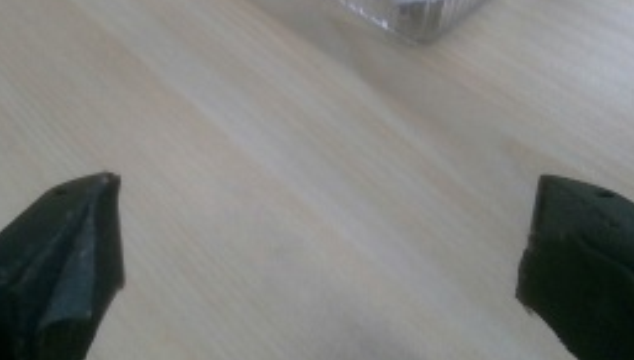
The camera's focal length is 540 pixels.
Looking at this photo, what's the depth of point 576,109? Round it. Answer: 8 in
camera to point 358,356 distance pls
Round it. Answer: 6 in
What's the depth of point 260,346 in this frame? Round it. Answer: 6 in
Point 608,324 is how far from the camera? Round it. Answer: 3 in
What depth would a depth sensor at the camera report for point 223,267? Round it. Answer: 6 in
